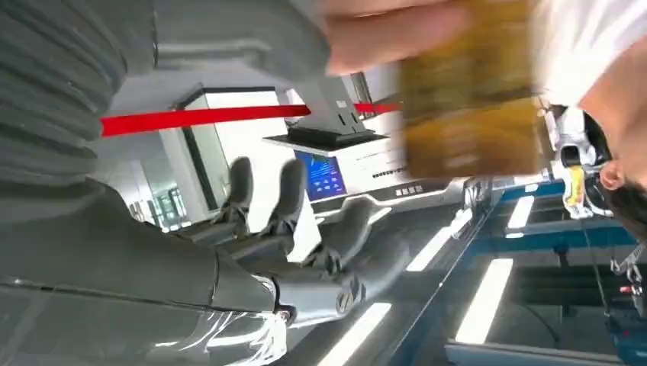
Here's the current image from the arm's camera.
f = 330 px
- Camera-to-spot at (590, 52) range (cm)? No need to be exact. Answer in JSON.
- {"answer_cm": 52}
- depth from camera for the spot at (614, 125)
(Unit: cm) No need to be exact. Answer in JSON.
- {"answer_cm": 58}
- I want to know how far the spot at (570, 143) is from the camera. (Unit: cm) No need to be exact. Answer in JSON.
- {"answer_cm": 140}
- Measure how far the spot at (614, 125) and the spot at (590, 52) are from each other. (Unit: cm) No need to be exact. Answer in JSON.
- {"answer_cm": 15}
